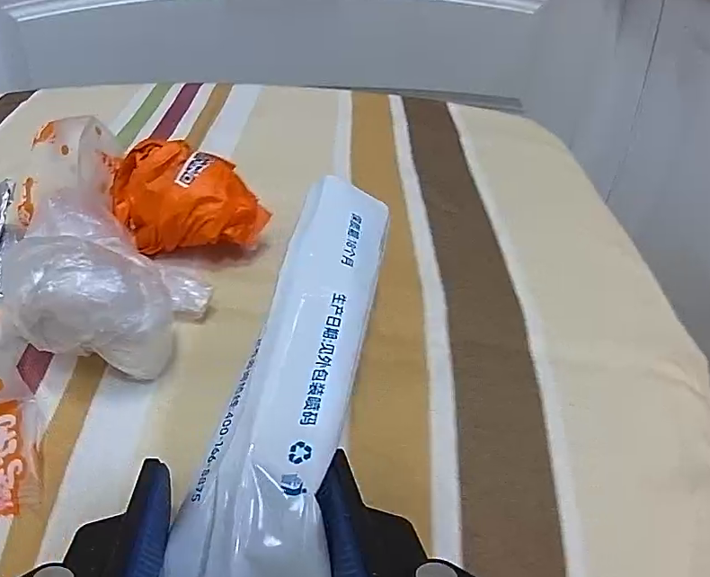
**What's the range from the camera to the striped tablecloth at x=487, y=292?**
approximately 20.2 centimeters

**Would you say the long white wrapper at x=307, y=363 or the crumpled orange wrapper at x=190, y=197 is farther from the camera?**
the crumpled orange wrapper

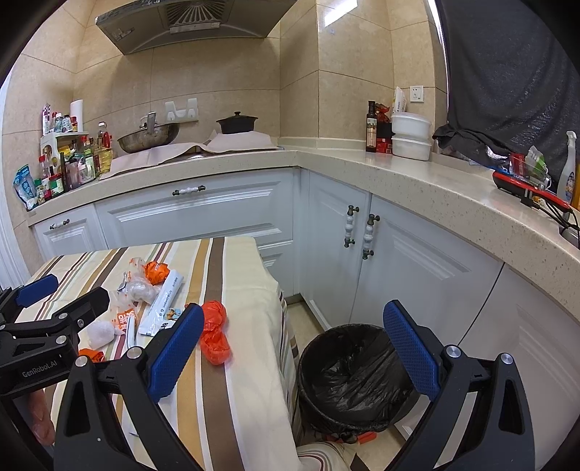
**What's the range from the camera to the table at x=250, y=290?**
approximately 35.5 centimeters

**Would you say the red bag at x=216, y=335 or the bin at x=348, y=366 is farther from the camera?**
the bin

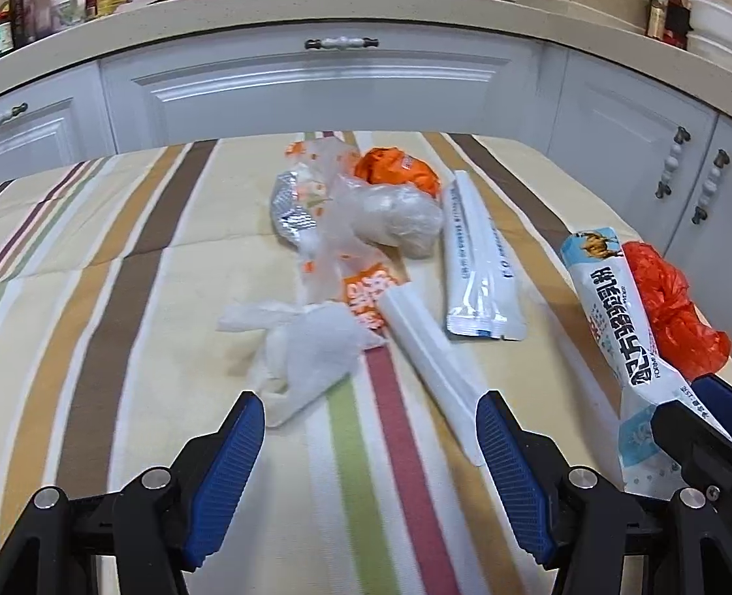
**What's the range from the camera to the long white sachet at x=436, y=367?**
approximately 16.4 centimeters

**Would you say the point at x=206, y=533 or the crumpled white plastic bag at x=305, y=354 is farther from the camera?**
the crumpled white plastic bag at x=305, y=354

